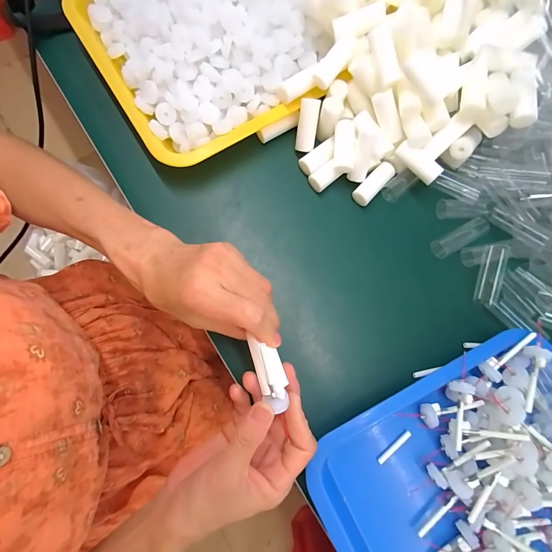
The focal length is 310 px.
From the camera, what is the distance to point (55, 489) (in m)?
0.217

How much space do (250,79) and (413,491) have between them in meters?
0.436

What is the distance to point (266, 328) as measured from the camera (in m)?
0.222

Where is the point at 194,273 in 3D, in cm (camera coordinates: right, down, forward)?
(-5.6, -0.1, 21.2)

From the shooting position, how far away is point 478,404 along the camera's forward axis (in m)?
0.293

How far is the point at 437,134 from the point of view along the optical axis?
0.320m

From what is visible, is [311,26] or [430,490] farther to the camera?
[311,26]

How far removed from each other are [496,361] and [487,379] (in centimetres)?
2.3

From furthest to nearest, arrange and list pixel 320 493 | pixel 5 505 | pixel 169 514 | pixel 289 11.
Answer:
pixel 289 11 > pixel 320 493 > pixel 169 514 > pixel 5 505

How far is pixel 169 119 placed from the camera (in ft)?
1.057

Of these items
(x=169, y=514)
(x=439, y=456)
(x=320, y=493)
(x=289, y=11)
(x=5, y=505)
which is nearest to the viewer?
(x=5, y=505)

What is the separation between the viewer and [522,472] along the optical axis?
25.4 cm

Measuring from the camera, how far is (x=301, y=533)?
89.4cm

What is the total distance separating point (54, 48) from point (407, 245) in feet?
1.556

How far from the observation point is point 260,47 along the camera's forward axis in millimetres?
316

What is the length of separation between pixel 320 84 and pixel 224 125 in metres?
0.107

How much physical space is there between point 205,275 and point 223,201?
6.02 inches

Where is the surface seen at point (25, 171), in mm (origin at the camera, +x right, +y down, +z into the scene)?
(-220, -92, 272)

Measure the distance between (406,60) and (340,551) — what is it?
1.404ft

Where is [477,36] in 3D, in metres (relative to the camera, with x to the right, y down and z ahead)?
(0.215, -0.255, 0.330)

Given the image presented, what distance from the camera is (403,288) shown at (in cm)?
33.5

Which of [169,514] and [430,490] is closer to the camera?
[169,514]

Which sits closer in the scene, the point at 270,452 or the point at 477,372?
the point at 270,452
